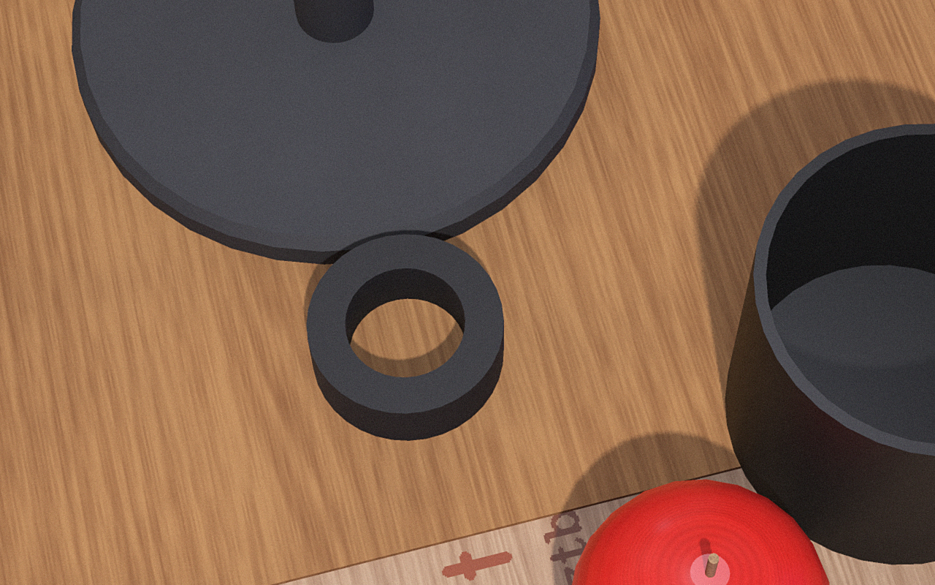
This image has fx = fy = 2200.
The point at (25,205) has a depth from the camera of 62.5 cm.
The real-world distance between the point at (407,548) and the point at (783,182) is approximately 15.1 cm.
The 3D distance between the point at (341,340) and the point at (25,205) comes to 10.7 cm.
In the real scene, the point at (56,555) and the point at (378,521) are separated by 8.5 cm, point to point.
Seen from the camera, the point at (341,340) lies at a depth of 58.4 cm.
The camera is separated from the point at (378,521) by 58.2 cm.
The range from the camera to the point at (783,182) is 62.4 cm.
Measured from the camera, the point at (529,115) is 61.9 cm away.
